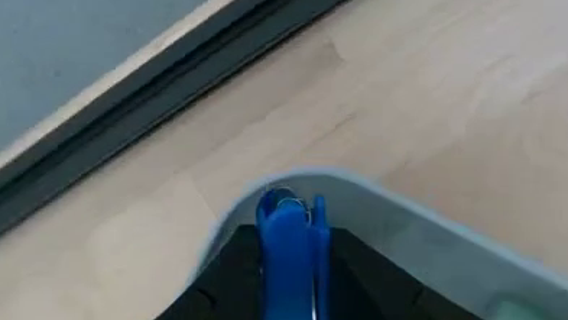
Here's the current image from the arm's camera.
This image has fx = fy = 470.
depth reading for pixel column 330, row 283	9.2 centimetres.
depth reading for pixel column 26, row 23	100.6 centimetres.
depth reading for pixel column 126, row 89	16.9 centimetres.
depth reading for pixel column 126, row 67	17.4 centimetres.
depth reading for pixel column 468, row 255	17.1 centimetres.
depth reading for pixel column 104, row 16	97.3 centimetres.
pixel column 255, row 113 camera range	18.2 centimetres.
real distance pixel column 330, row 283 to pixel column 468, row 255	9.7 centimetres.
